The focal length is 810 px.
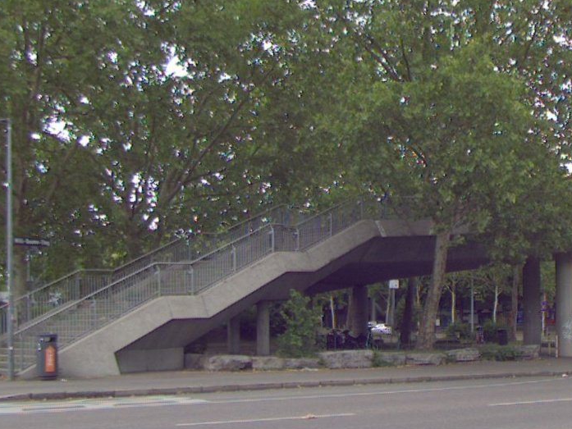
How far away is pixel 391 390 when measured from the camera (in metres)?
15.6

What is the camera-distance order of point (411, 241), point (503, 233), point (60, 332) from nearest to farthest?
1. point (60, 332)
2. point (503, 233)
3. point (411, 241)

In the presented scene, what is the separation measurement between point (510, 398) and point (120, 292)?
1557 centimetres

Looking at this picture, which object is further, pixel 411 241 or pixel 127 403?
pixel 411 241

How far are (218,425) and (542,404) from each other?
5.59m

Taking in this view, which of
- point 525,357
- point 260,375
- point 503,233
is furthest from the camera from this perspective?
point 525,357

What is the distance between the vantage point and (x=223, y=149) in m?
43.0

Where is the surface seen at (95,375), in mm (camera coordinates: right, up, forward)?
(-4326, -3545, 18613)

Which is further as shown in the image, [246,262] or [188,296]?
[246,262]

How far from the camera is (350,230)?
27.6 meters

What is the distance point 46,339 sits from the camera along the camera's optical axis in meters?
19.1

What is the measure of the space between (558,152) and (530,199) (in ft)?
11.5

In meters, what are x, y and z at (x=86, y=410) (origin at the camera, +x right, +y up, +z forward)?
(-3.06, -2.91, 12.48)

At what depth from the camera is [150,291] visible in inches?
882

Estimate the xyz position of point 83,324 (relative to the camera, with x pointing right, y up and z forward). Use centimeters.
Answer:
(-527, -279, 2144)

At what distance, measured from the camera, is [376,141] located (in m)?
22.1

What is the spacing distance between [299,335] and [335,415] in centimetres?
1334

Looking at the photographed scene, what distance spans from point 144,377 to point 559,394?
8977 mm

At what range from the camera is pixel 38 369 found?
19008mm

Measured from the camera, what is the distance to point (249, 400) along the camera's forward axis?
14088 mm

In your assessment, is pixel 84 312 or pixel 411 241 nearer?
pixel 84 312

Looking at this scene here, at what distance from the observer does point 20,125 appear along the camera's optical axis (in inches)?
942

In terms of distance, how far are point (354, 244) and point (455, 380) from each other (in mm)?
10655
